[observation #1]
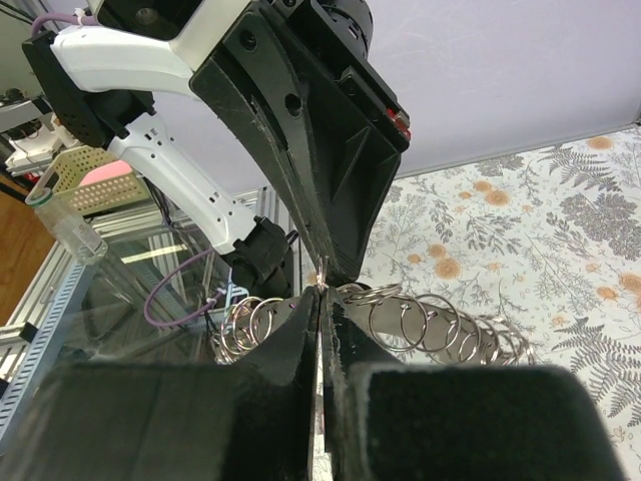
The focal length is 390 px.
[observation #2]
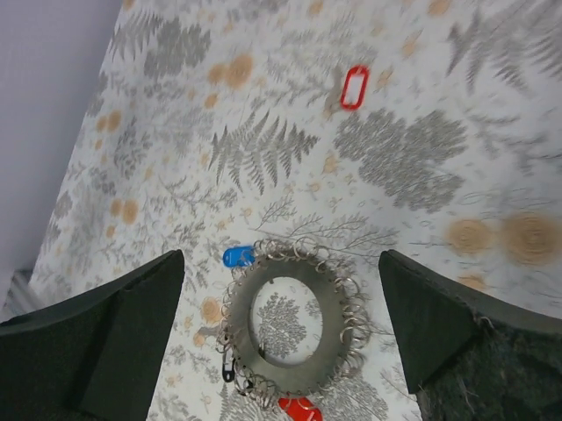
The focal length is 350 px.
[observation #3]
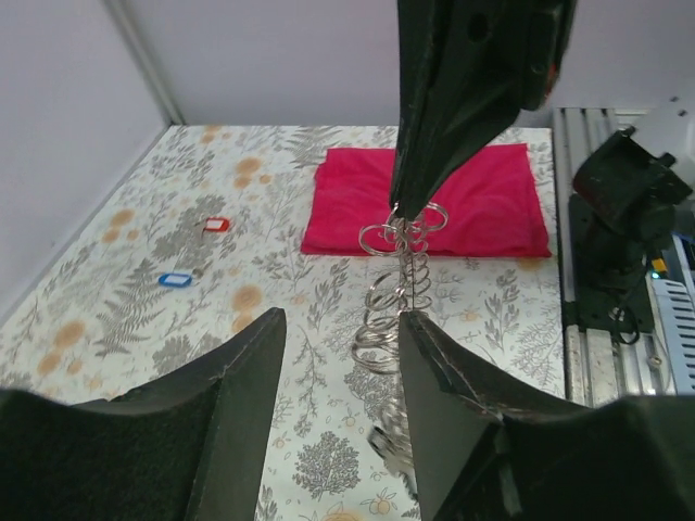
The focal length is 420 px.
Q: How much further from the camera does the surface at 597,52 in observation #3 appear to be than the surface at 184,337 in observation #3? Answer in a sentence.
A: Relative to the surface at 184,337 in observation #3, the surface at 597,52 in observation #3 is further back by 4 inches.
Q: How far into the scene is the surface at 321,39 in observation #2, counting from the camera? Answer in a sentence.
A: The depth of the surface at 321,39 in observation #2 is 15 inches.
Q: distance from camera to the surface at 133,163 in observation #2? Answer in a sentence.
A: The camera sees the surface at 133,163 in observation #2 at a depth of 21 inches.
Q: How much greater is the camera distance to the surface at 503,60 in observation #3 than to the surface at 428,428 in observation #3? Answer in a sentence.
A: The extra depth of the surface at 503,60 in observation #3 over the surface at 428,428 in observation #3 is 3 inches.
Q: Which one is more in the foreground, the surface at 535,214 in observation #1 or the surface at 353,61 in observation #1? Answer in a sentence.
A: The nearer to the camera, of the surface at 535,214 in observation #1 and the surface at 353,61 in observation #1, is the surface at 353,61 in observation #1.
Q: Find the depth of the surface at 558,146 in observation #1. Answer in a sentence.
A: From the lens, the surface at 558,146 in observation #1 is about 29 inches away.
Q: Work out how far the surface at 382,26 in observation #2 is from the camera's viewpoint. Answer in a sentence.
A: The surface at 382,26 in observation #2 lies at roughly 13 inches from the camera.
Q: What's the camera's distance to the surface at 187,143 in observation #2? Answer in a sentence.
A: In camera coordinates, the surface at 187,143 in observation #2 has a depth of 19 inches.
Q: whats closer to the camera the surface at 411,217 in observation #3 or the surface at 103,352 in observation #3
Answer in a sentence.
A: Measured from the camera, the closer of the surface at 411,217 in observation #3 and the surface at 103,352 in observation #3 is the surface at 411,217 in observation #3.
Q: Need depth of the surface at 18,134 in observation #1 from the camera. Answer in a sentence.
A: The camera sees the surface at 18,134 in observation #1 at a depth of 47 inches.
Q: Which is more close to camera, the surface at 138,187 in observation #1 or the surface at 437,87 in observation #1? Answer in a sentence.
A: Of the surface at 138,187 in observation #1 and the surface at 437,87 in observation #1, the shallower in depth is the surface at 437,87 in observation #1.
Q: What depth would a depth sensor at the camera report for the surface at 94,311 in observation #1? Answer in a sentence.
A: Looking through the camera, the surface at 94,311 in observation #1 is about 29 inches away.
